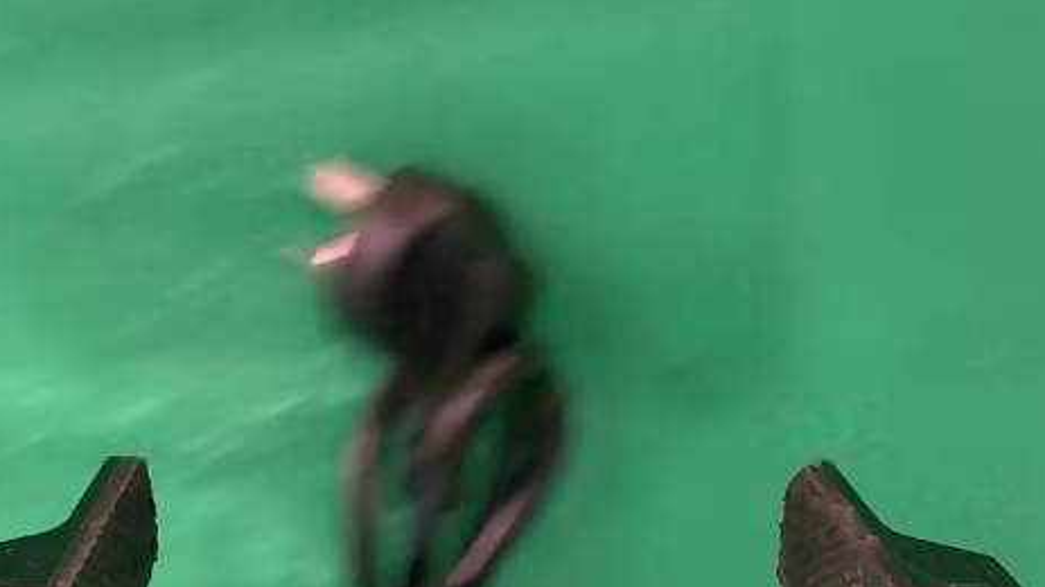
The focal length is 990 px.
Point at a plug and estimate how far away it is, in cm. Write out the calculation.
Location: (423, 272)
Opposite edges: (349, 161), (480, 358)
Size in pixels = sqrt((480 - 349)**2 + (358 - 161)**2) = 237 px
Actual size ~ 5.8 cm
Depth = focal length * actual size / size in pixels = 990 * 5.8 / 237 = 24.2 cm
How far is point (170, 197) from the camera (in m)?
0.244
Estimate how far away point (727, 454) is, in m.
0.247
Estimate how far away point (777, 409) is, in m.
0.244
